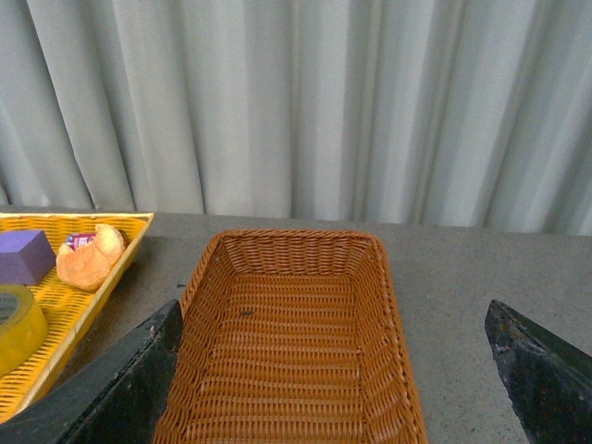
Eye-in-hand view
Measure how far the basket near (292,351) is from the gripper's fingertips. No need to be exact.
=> About 0.34 meters.
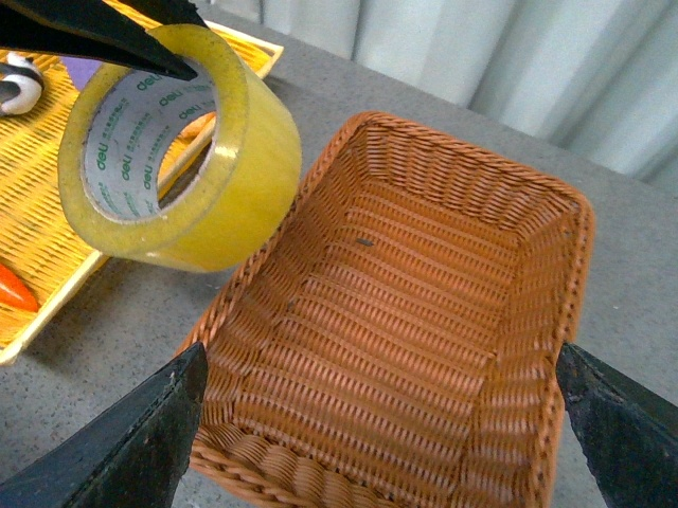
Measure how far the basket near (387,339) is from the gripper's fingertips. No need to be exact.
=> About 0.25 meters.
